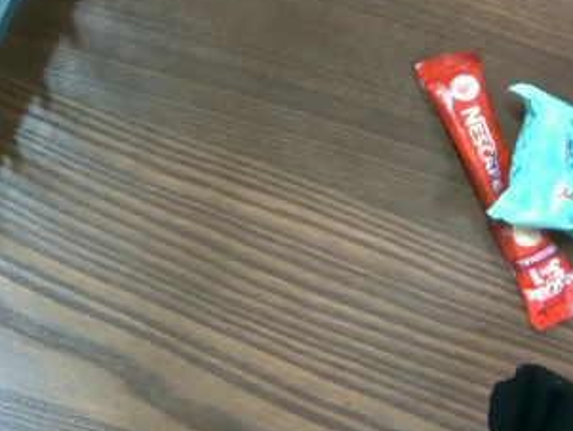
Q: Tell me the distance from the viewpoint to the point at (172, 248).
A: Approx. 31.8 cm
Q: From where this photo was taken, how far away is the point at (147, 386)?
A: Approx. 30.9 cm
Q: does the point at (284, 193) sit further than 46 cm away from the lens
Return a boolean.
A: False
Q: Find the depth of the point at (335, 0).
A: Approx. 34.5 cm
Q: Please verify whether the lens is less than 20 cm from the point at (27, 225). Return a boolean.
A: False
